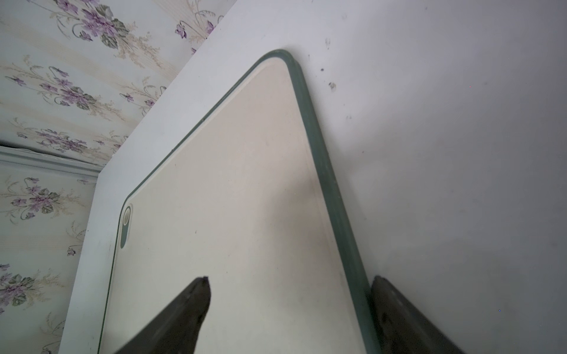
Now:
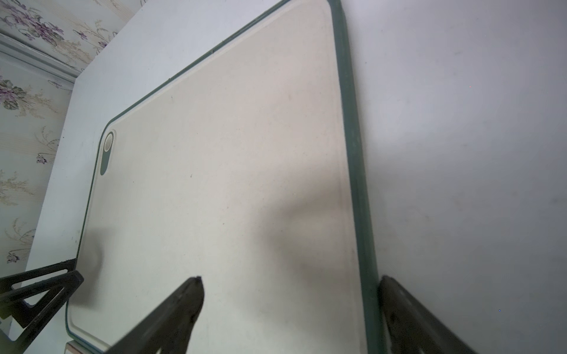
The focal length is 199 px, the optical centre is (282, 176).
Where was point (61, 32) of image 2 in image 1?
[85, 143]
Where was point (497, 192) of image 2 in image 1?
out of view
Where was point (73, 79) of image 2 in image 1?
[97, 174]
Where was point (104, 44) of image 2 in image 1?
[118, 145]
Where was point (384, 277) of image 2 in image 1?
moved
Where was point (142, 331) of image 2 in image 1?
on the gripper
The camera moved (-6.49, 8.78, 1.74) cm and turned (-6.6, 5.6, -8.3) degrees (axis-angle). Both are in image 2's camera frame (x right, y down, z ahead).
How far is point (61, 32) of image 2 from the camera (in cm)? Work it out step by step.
Same point in image 1: (85, 143)
Lens distortion: small, but non-square pixels can throw off triangulation
Estimated depth ≈ 47.3 cm
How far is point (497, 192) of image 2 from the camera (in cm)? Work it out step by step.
Same point in image 1: out of view, so can't triangulate
Estimated depth ≈ 8.0 cm
